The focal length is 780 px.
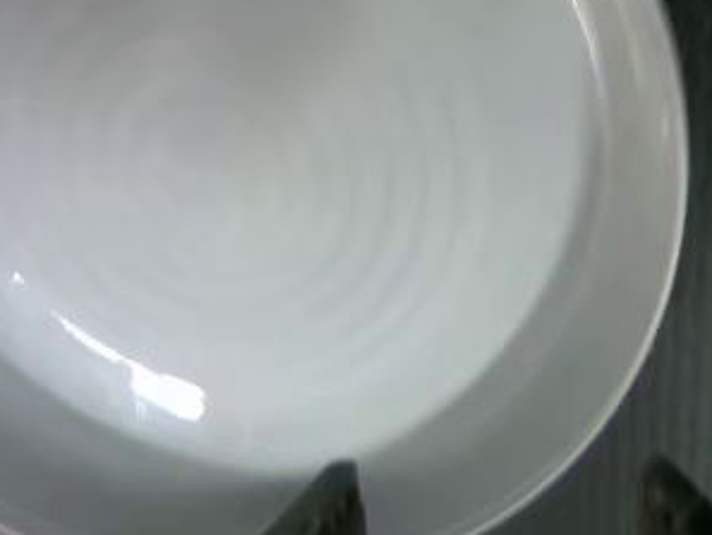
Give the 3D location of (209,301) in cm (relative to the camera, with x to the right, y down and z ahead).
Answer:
(-3.1, 0.7, 18.4)

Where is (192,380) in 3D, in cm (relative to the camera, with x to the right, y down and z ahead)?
(-3.7, 2.6, 19.5)

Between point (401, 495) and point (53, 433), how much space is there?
0.09 m

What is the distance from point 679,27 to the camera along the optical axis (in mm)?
138

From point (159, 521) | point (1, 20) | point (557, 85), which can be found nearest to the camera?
point (557, 85)

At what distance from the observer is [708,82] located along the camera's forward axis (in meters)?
0.14

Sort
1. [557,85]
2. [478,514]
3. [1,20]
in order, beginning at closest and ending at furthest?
[557,85], [1,20], [478,514]

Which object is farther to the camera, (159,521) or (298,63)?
(159,521)

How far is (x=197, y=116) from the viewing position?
0.543ft

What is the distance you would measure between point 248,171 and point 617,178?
0.08m

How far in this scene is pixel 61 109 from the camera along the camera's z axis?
17.3 centimetres

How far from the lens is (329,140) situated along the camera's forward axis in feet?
0.53

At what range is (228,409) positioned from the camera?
196 millimetres

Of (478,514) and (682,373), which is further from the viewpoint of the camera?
(478,514)

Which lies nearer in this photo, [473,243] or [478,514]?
[473,243]

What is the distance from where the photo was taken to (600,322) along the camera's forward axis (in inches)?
6.53

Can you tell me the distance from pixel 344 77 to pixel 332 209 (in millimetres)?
28

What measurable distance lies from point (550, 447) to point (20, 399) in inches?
5.04

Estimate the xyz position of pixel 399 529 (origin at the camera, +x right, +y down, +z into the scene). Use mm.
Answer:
(11, 64, 197)

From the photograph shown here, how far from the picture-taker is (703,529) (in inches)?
2.76

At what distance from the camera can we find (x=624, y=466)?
180mm

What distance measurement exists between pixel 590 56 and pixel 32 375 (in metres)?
0.15

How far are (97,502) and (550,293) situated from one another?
0.13m
